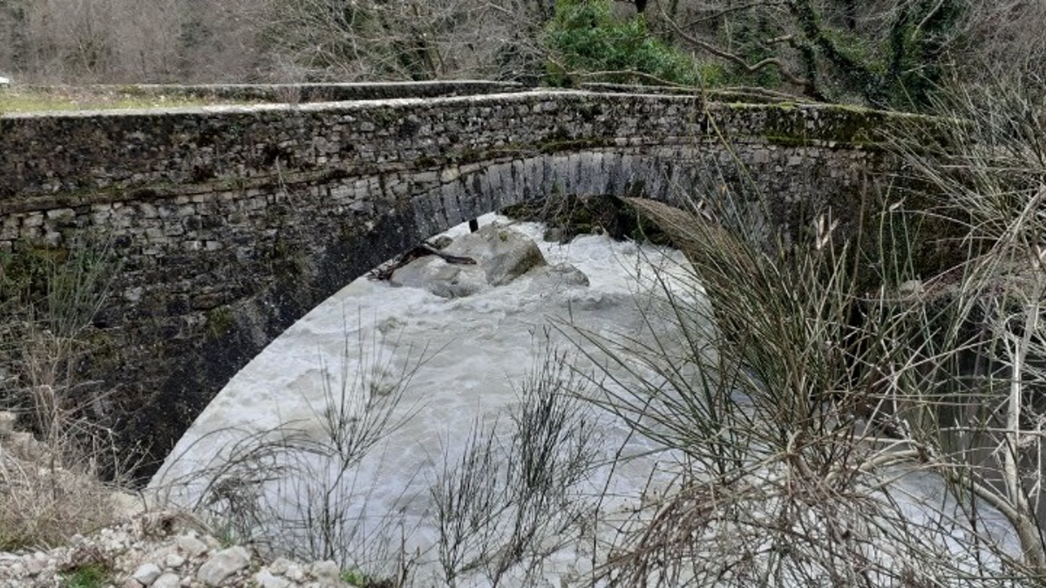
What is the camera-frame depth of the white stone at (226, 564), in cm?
352.3
